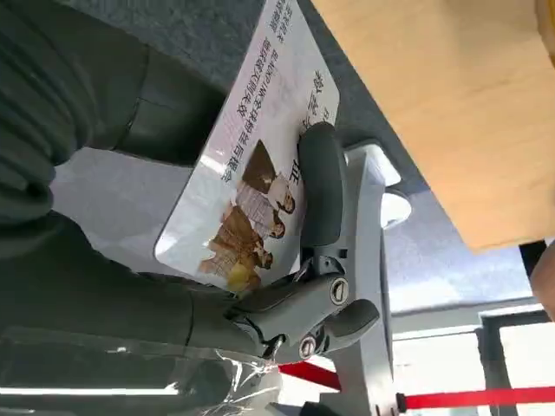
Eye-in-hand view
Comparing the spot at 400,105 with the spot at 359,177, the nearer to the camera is the spot at 400,105.
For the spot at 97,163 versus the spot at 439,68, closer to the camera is the spot at 439,68.
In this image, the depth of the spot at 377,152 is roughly 130.4 cm.
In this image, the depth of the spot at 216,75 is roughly 116.4 cm.
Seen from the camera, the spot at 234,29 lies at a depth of 103.3 cm.
